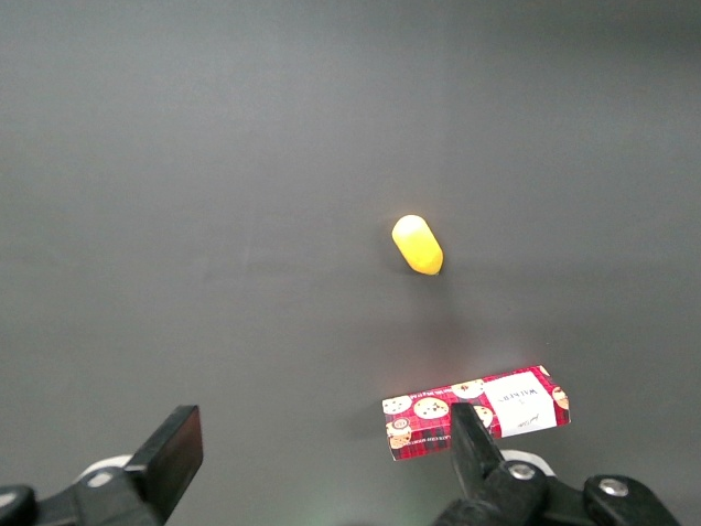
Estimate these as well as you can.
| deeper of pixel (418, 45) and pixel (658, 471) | Pixel (658, 471) |
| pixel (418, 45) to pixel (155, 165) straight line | 367 millimeters |
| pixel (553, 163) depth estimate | 557 millimeters |
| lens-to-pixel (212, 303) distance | 598 millimeters |
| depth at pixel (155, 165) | 560 millimeters |
